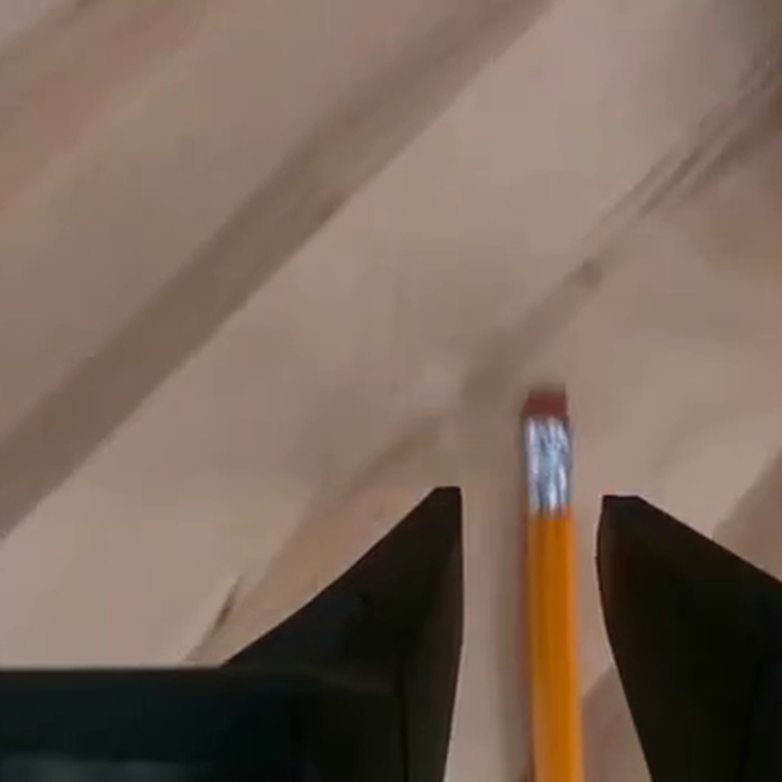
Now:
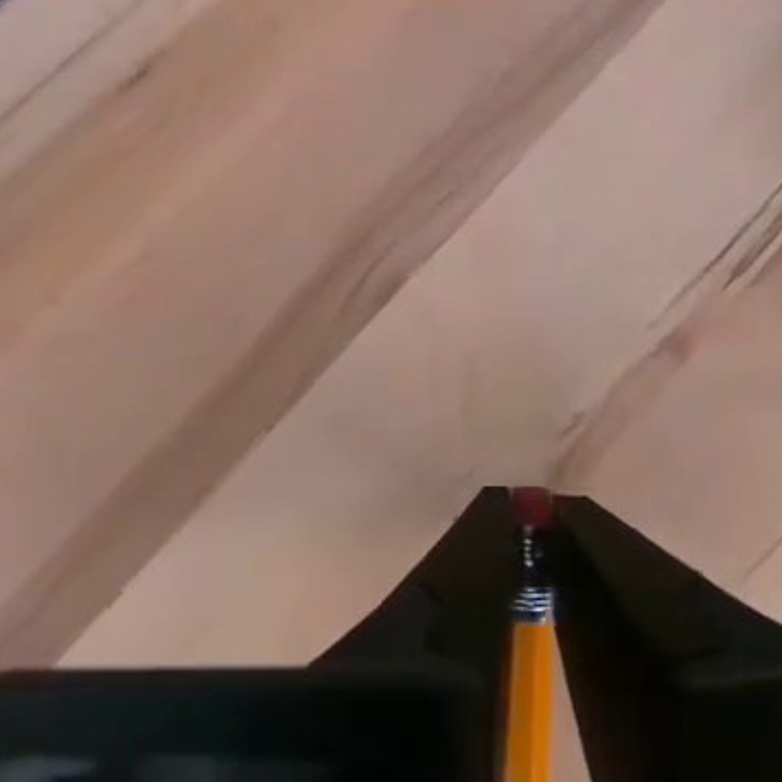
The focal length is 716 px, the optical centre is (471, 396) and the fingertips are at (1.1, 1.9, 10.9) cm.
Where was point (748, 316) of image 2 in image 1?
[655, 248]
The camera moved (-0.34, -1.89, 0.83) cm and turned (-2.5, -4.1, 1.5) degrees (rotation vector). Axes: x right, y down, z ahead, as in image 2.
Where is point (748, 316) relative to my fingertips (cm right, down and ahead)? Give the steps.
In image 1: (655, 248)
Lens distortion: small
Corrected for the turn = (655, 248) rotated by (2.5, 4.1, -1.5) degrees = (708, 206)
Parallax in y = 206 - 316 = -110 px
Pixels from centre = 206 - 396 = -190 px
Depth = (focal length * move down - pixels from centre * move ahead) / parallax = (716 * (-1.89) - (-190) * 0.83) / (-110) = (-1353.24 - (-157.7)) / (-110) = -1195.54 / (-110) = 10.9 cm
Right of the camera = (x - centre x) * depth / focal length = (748 - 471) * 10.9 / 716 = 4.2 cm
Down from the camera = (y - centre y) * depth / focal length = (316 - 396) * 10.9 / 716 = -1.2 cm
From the fingertips = (right, down, depth) - fingertips = (4.2, -1.2, 10.9) - (1.1, 1.9, 10.9) = (3.1, -3.1, 0.0) cm
Is that point where the fingertips would close? no
